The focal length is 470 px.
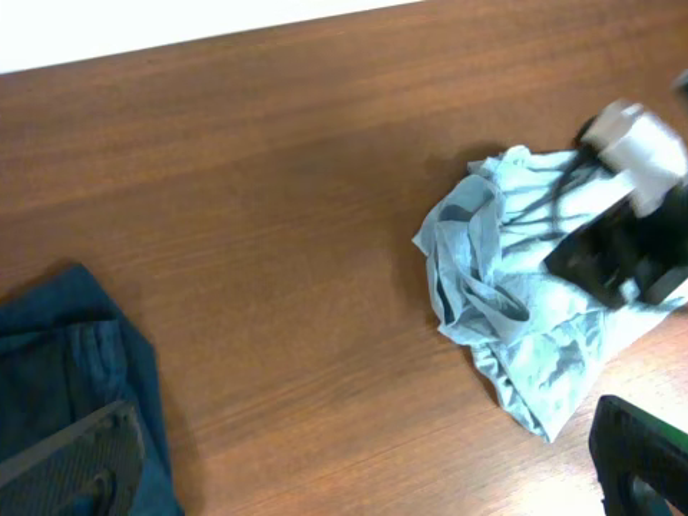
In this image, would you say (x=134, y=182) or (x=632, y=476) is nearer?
(x=632, y=476)

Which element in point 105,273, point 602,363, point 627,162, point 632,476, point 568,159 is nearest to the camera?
point 632,476

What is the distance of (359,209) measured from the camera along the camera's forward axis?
50.9 cm

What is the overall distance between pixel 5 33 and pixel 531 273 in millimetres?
570

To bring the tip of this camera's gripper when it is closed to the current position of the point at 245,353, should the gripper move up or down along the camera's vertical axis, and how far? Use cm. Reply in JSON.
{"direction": "down", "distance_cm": 6.0}

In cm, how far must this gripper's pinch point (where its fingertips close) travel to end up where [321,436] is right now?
38.8

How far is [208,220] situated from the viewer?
19.11 inches

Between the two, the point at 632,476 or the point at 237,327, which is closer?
the point at 632,476

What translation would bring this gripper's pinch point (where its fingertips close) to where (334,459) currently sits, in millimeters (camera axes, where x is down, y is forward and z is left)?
(162, 358, 13)

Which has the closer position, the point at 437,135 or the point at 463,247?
the point at 463,247

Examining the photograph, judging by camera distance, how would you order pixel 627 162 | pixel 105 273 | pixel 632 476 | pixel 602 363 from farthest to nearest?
1. pixel 602 363
2. pixel 105 273
3. pixel 627 162
4. pixel 632 476

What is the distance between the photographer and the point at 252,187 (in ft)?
1.634

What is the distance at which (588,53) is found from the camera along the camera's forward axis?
1.947ft

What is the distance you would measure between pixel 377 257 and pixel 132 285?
0.807 feet

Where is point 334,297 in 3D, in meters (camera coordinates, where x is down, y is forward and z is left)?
(0.041, 0.486, 0.009)

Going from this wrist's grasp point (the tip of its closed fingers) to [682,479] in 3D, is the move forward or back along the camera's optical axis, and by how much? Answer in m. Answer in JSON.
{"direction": "back", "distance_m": 0.030}

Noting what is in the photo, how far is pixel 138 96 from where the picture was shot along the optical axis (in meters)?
0.502

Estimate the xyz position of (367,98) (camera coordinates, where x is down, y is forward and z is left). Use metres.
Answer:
(-0.185, 0.537, -0.028)

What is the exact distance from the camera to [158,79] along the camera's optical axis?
50.8 cm

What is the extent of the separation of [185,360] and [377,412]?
195 millimetres

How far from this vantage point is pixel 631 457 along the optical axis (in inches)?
3.08

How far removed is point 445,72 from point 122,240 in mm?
408

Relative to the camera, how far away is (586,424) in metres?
0.493

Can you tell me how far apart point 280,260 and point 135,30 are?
27.8 centimetres

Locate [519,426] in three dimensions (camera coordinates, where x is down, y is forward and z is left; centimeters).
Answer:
(17.9, 48.3, -18.7)

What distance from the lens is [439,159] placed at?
53.3cm

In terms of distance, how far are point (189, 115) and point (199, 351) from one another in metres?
0.249
